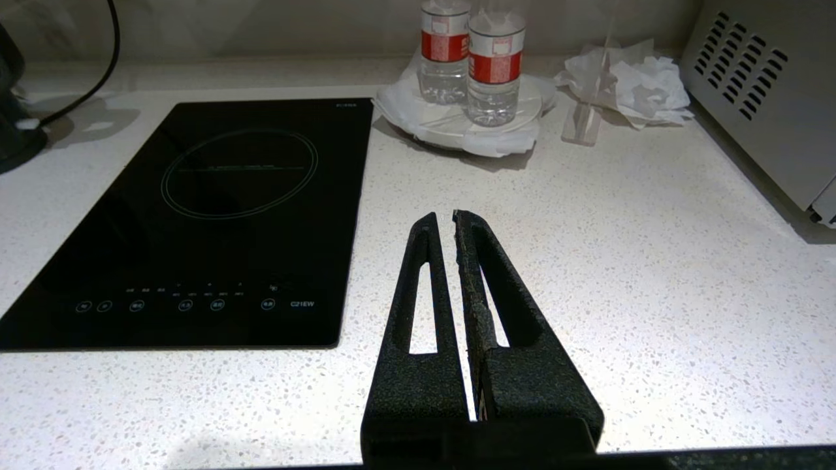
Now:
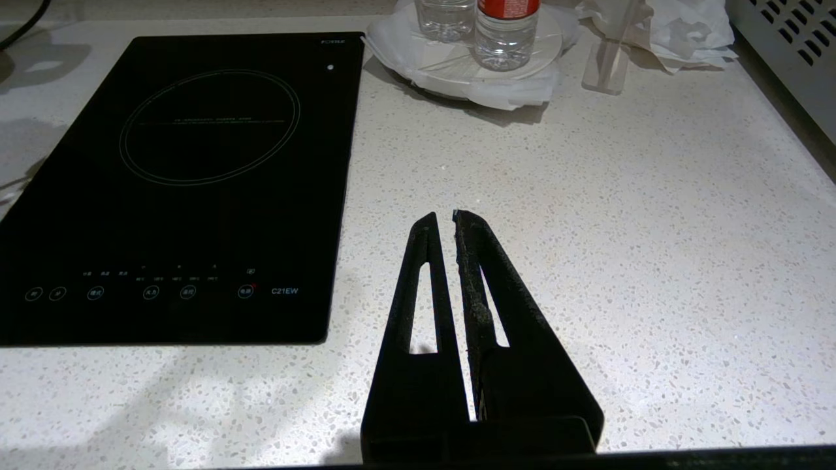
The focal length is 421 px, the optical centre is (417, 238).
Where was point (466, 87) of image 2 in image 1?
[460, 139]
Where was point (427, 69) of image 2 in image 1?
[427, 125]
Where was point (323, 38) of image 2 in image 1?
[338, 103]
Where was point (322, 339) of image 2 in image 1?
[334, 344]
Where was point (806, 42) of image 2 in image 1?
[744, 102]
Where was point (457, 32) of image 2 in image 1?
[452, 96]
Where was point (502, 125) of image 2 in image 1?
[492, 170]
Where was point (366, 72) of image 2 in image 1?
[374, 129]
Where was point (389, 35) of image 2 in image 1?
[395, 99]
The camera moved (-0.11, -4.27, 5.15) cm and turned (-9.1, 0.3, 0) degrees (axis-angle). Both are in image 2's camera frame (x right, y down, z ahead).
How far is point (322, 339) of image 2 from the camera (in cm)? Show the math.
Match in image 1: (334, 344)
Lens distortion: small
With the camera's turn undone = (334, 344) rotated by (9.1, -0.3, 0) degrees = (334, 275)
Disparity in y = 275 - 339 = -64 px
Pixels from centre = 275 - 238 = 37 px
Depth = (focal length × move down - pixels from centre × move ahead) / disparity = (421 × (-4.27) - 37 × 5.15) / (-64) = (-1797.67 - 190.55) / (-64) = -1988.22 / (-64) = 31.1 cm
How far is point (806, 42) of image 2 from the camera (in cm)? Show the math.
Match in image 1: (744, 102)
Lens distortion: small
With the camera's turn undone = (744, 102) rotated by (9.1, -0.3, 0) degrees = (762, 24)
Disparity in x = 762 - 806 = -44 px
Pixels from centre = 762 - 417 = 345 px
Depth = (focal length × move right - pixels from centre × move ahead) / disparity = (421 × (-0.11) - 345 × 5.15) / (-44) = (-46.31 - 1776.75) / (-44) = -1823.06 / (-44) = 41.4 cm
